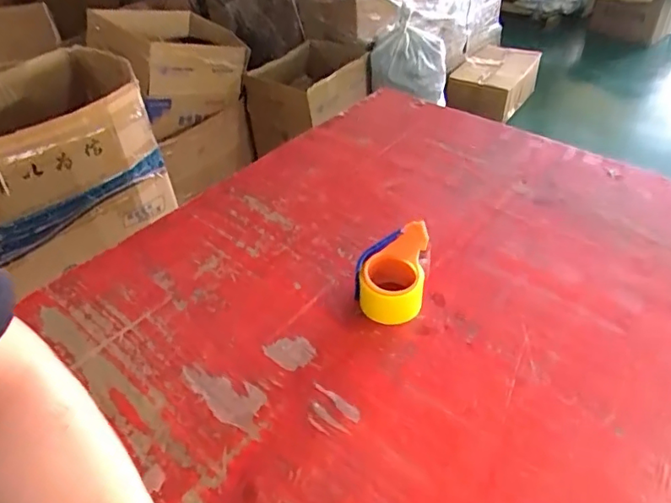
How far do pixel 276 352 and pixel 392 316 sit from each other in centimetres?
17.3

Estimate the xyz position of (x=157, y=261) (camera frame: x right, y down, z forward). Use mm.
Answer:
(-299, 16, 895)

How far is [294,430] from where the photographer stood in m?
0.663

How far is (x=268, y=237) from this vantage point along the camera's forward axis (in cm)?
94.1

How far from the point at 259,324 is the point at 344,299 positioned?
13.9 centimetres

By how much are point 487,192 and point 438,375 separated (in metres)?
0.422

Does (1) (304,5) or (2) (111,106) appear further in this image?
(1) (304,5)

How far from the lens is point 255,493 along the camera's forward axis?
609mm

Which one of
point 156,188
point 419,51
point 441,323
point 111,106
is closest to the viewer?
point 441,323

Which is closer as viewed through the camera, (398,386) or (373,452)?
(373,452)

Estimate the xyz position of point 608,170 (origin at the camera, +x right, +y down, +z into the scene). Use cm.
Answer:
(53.6, -16.0, 104.6)

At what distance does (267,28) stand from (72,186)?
125.3 cm

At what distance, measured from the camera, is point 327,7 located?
197.7cm

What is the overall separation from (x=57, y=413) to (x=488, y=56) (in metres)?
2.597

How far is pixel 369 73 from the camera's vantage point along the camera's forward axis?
6.054 feet

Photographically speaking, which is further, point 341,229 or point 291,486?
point 341,229

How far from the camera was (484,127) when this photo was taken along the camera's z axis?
1182 millimetres

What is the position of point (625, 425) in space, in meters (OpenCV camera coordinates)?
(0.350, 0.211, 0.646)

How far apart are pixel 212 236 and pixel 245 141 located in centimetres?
113.4

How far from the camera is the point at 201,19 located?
6.479ft

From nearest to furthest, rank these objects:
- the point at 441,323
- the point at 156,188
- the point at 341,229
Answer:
the point at 441,323, the point at 341,229, the point at 156,188

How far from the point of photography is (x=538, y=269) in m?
0.869

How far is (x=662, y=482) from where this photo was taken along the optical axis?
23.64 inches
